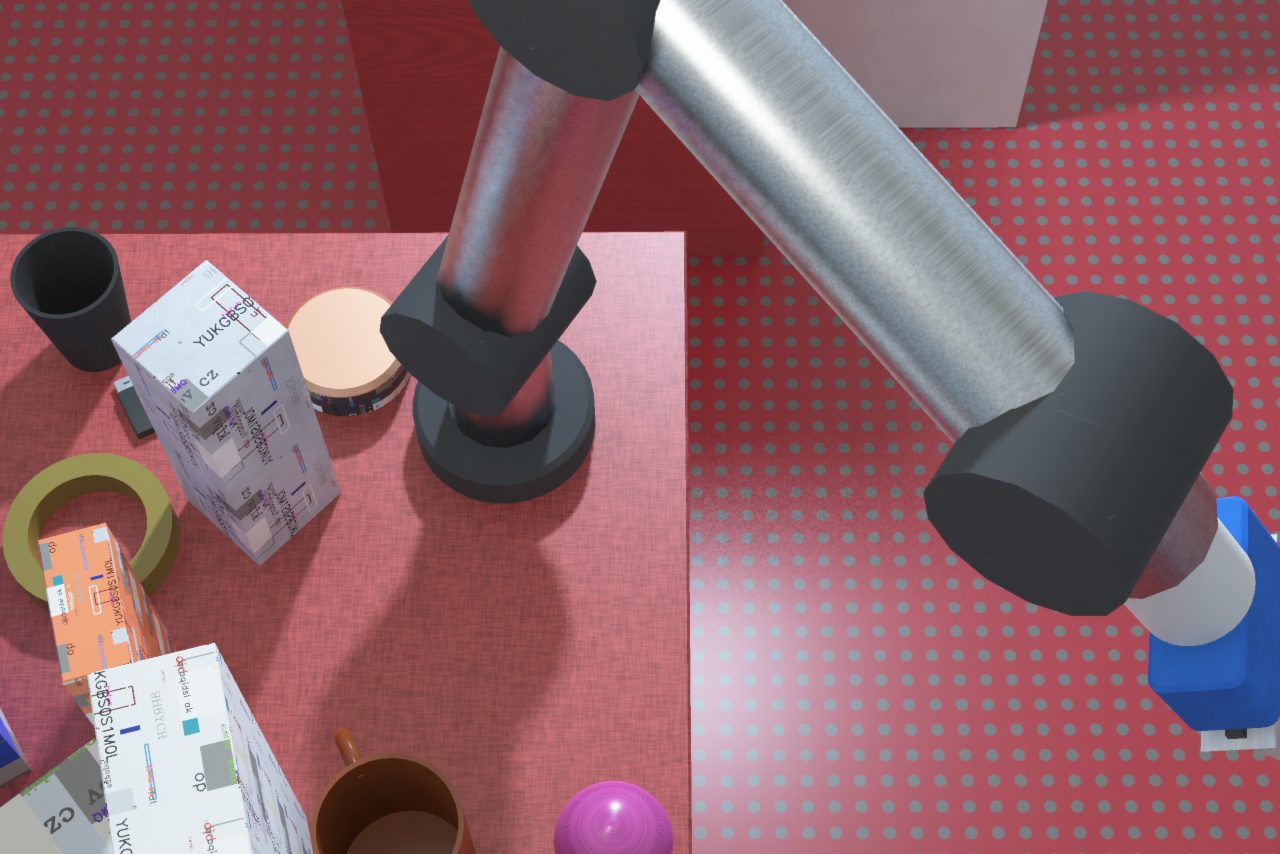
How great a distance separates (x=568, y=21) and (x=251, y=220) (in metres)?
1.72

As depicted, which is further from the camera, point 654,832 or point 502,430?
point 502,430

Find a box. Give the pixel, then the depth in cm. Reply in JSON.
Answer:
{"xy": [230, 410], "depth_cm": 115.9}

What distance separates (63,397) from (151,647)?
27.1 centimetres

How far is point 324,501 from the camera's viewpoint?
1327 mm

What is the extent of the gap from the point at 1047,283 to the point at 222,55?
107.6cm

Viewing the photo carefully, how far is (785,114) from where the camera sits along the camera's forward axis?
81.6cm

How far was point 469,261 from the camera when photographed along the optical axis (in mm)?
1108

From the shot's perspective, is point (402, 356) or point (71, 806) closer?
point (71, 806)

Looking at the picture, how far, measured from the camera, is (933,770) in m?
2.15

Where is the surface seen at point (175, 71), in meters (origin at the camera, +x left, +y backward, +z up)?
(0.590, -2.596, 0.452)

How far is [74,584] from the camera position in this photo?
1.11m

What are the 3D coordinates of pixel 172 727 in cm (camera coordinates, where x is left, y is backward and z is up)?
(22.1, -96.5, -14.2)

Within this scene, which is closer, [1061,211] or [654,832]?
[654,832]

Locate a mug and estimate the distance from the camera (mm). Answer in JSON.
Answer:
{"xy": [388, 807], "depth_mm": 1221}

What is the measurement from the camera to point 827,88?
0.82 meters

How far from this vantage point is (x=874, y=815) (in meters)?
2.13

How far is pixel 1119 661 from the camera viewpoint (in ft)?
7.24

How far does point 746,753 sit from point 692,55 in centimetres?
143.4
